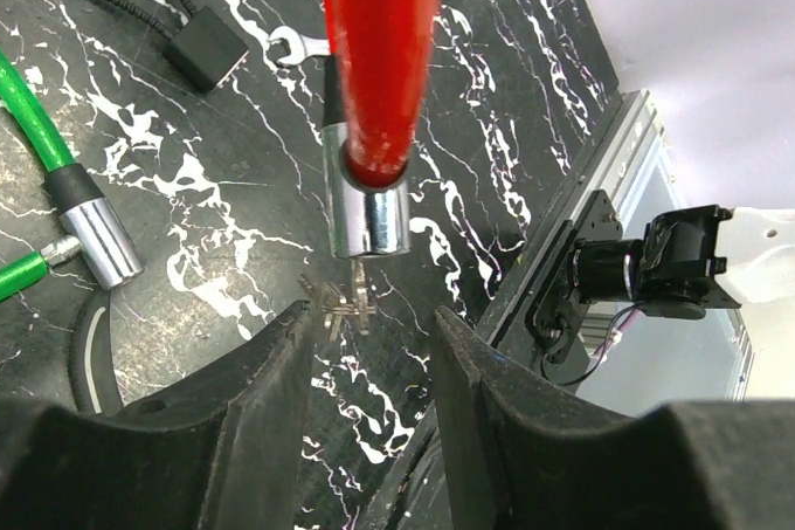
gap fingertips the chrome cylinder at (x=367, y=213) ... 30mm
